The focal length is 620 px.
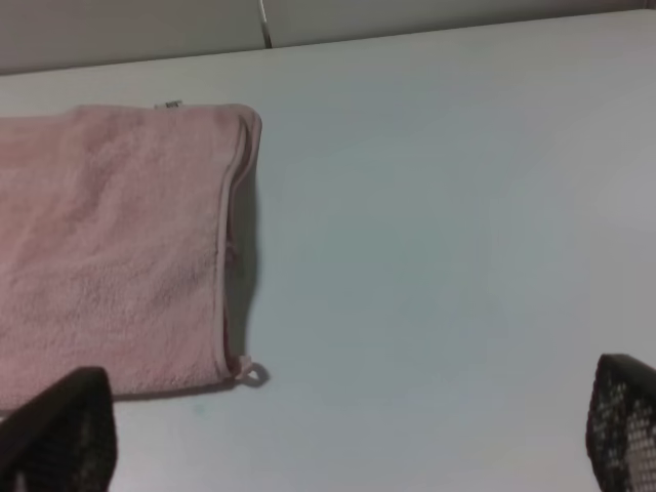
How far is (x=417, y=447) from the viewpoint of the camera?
1.231ft

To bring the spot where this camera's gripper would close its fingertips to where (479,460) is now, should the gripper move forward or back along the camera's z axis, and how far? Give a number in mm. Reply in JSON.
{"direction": "forward", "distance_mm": 247}

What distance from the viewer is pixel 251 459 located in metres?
0.381

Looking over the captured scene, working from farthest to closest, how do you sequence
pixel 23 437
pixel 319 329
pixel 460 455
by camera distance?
pixel 319 329, pixel 460 455, pixel 23 437

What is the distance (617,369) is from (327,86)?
543 mm

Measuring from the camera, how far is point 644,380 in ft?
0.340

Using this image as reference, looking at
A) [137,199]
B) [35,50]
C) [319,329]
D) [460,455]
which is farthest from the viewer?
[35,50]

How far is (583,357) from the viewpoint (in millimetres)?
403

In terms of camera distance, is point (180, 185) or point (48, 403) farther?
point (180, 185)

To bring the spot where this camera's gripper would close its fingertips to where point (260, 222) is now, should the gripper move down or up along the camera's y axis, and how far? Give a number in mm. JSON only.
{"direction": "up", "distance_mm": 53}

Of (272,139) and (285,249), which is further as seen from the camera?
(272,139)

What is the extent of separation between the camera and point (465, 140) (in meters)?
0.547

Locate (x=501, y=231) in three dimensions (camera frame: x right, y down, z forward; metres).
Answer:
(0.136, -0.014, 0.478)

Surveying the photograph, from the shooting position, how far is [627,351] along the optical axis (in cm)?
40.2

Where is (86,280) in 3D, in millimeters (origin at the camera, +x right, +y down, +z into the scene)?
(-178, 23, 463)

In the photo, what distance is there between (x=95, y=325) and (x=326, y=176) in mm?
222

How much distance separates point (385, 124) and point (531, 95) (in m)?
0.138

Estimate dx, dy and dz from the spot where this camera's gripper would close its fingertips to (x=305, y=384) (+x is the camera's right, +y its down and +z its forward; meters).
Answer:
(-0.018, 0.059, 0.290)

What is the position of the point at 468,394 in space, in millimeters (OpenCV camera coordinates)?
(91, 92, 394)

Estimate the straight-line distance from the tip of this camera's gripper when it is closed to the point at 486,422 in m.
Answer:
0.287

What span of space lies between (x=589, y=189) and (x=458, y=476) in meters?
0.262

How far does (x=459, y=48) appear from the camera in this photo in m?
0.639

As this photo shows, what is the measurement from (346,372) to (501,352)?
0.103 m

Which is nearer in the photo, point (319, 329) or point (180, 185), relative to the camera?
point (319, 329)

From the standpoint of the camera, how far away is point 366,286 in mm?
456

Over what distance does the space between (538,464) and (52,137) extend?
50.5 cm

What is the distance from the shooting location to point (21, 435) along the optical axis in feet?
0.298
